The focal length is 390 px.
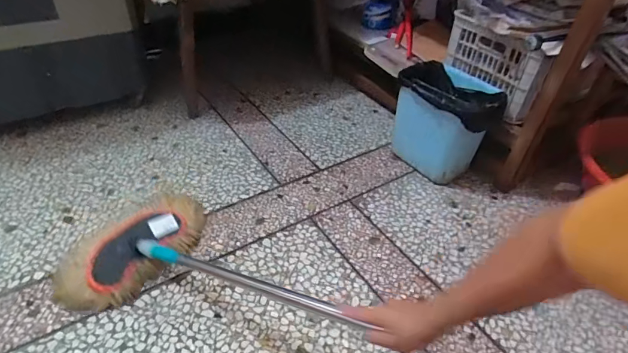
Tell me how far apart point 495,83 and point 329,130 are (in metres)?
0.542

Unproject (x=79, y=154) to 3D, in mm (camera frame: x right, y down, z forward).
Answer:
(-731, -68, 1212)

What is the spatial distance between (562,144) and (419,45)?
0.578 metres

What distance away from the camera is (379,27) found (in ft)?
5.068

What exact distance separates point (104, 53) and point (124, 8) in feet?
0.583

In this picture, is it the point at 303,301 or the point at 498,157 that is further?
the point at 498,157

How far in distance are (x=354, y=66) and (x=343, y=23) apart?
17.2 cm

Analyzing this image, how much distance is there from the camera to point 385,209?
1110mm

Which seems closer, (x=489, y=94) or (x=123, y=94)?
(x=489, y=94)

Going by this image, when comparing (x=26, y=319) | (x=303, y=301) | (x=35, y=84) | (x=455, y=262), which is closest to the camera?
(x=303, y=301)

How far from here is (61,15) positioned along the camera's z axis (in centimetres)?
114.2

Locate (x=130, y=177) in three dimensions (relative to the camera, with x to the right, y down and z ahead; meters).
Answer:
(-0.541, 0.003, 1.146)

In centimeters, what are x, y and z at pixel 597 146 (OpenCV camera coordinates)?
(84.8, -8.8, 119.4)

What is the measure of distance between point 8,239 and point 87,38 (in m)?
0.656

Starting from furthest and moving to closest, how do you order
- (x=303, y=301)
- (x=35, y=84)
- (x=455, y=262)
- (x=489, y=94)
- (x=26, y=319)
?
(x=35, y=84), (x=489, y=94), (x=455, y=262), (x=26, y=319), (x=303, y=301)

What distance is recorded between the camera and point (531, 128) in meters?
1.158

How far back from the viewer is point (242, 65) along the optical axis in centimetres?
143.3

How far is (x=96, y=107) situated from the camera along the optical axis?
1.409m

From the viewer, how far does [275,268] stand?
3.050 feet

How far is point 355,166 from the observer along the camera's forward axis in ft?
4.092

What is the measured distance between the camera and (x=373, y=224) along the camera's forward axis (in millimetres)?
1061

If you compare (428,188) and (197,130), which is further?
(197,130)

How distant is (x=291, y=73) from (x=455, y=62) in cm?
61.4
